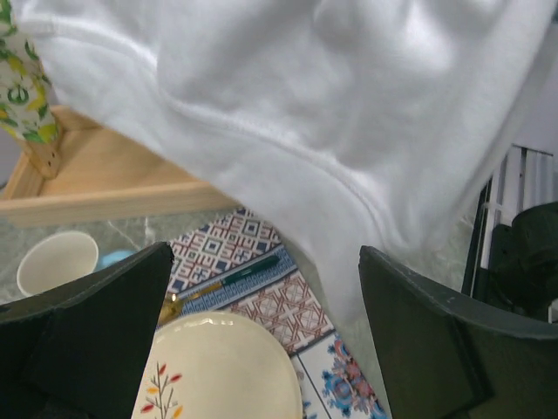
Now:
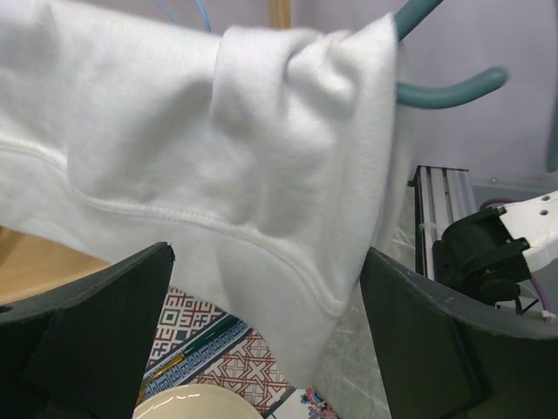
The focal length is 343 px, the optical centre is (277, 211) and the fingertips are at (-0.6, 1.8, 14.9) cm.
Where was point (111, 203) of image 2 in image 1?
[194, 109]
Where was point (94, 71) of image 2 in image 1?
out of view
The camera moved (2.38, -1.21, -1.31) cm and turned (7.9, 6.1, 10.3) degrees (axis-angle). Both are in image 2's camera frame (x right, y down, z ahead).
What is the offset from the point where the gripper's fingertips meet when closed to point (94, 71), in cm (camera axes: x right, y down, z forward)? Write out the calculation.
In image 1: out of view, so can't triangulate
Depth by eye ~ 14.1 cm
Right of the camera ~ -7.6 cm
Down from the camera ~ -5.9 cm
From the fingertips = (right, down, depth) - fingertips = (-7.6, -5.9, 14.1) - (-0.6, 1.8, 14.9) = (-7.0, -7.7, -0.8) cm
Between the fingers? no
